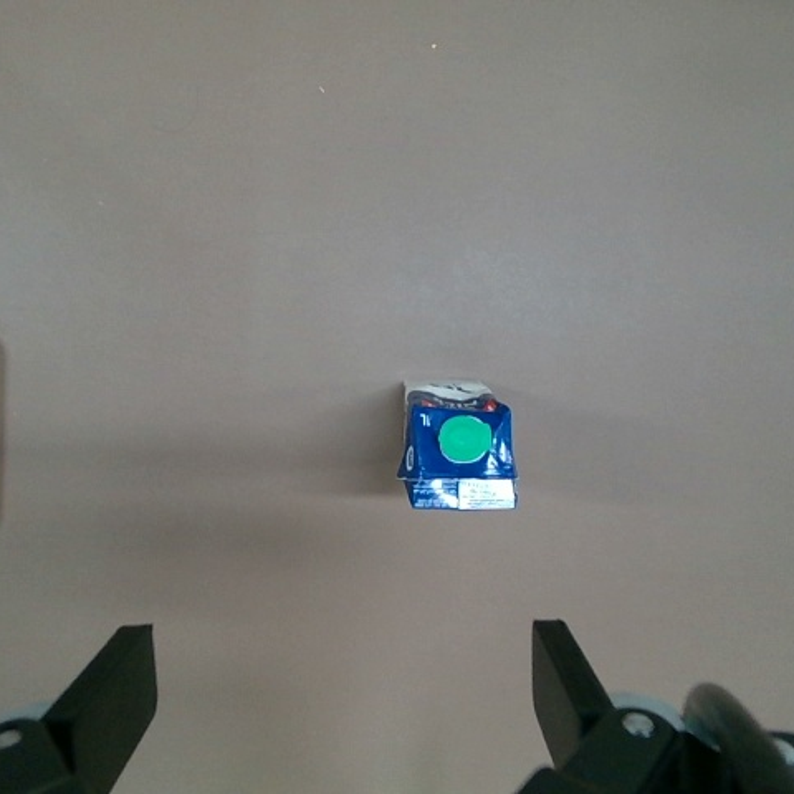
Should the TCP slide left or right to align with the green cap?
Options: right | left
right

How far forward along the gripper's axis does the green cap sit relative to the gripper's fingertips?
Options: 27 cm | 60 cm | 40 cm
27 cm

